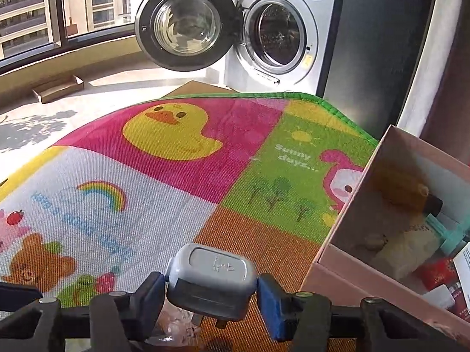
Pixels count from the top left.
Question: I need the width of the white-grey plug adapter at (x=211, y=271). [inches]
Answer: 1.4

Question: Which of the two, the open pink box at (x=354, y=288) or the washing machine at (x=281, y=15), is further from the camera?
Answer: washing machine

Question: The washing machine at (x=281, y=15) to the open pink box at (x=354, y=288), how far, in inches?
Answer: 56.9

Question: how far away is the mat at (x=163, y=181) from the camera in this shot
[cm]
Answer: 30.1

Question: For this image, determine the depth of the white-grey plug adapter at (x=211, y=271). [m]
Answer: 0.129

